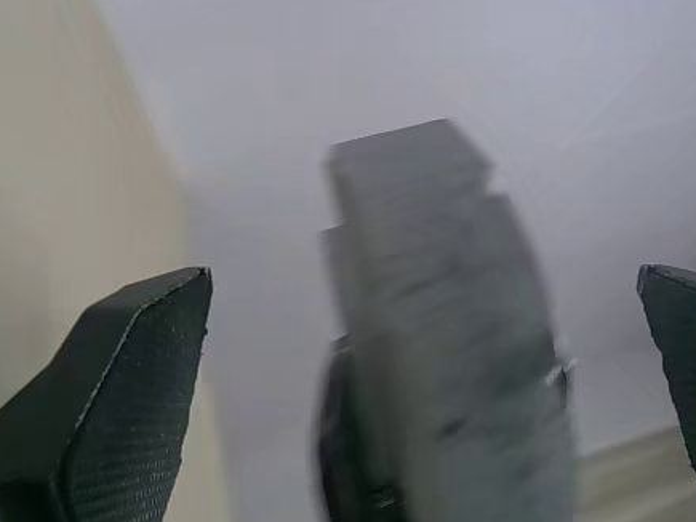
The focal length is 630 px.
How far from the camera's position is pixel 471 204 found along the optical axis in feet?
0.39

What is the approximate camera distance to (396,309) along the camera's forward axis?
0.10 m

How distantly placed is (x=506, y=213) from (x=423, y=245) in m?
0.02

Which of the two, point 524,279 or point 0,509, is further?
point 524,279

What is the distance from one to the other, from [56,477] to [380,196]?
0.07 metres

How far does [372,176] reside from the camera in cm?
11.9

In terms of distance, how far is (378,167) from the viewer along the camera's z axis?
0.396 ft

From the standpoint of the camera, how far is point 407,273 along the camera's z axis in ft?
0.34

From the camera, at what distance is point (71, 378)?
67 millimetres

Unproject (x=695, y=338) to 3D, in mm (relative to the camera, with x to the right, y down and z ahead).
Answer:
(49, 11, 88)

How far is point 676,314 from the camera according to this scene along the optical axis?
93 mm

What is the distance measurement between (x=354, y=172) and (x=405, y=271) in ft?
0.09

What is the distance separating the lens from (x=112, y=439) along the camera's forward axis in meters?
0.07

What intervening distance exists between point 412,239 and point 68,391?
0.06m

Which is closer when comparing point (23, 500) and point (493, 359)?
point (23, 500)

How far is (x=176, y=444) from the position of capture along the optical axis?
8.9 cm

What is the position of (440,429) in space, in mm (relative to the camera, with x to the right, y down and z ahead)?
(15, 27, 102)

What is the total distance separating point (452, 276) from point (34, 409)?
6.5cm

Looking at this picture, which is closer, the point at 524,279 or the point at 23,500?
the point at 23,500

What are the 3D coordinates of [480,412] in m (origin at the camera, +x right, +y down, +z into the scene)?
(0.022, 0.025, 0.104)
